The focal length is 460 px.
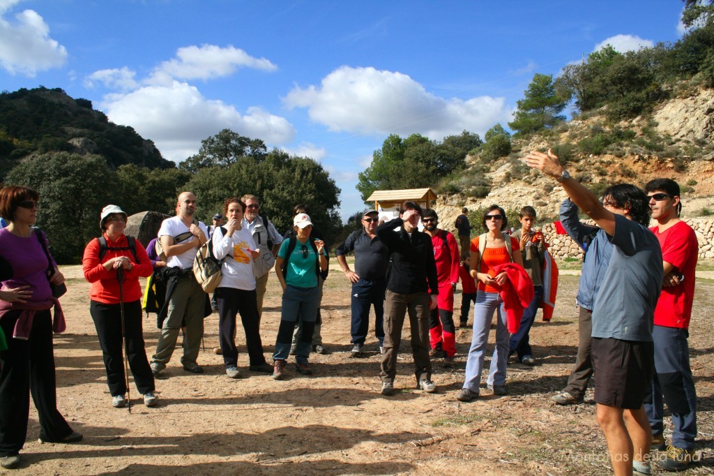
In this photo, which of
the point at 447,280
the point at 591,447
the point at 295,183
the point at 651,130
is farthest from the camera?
the point at 295,183

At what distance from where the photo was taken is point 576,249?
21.7 metres

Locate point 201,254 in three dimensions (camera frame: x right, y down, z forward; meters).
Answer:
(-1.74, 0.18, 5.15)

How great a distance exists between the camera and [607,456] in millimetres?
3332

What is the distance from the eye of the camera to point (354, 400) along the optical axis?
179 inches

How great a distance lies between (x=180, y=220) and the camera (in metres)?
5.27

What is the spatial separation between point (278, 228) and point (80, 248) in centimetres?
1431

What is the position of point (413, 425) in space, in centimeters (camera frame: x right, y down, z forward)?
(49, 160, 393)

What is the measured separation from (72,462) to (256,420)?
1381 mm

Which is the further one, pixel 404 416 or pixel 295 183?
pixel 295 183

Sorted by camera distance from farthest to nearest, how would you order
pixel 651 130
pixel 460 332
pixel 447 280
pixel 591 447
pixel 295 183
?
pixel 295 183
pixel 651 130
pixel 460 332
pixel 447 280
pixel 591 447

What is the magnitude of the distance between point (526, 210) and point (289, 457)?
14.0 ft

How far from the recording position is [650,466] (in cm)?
312

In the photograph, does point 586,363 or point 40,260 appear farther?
point 586,363

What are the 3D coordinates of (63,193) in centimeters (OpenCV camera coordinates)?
(-2150, -325, 3372)

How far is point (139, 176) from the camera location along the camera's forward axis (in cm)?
5081

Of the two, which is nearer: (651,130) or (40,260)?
(40,260)

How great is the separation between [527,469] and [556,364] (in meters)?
2.95

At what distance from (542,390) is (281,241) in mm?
3696

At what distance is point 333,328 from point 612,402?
5.84m

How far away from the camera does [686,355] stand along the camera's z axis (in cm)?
328

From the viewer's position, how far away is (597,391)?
2686mm

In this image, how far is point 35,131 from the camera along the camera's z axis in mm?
64562
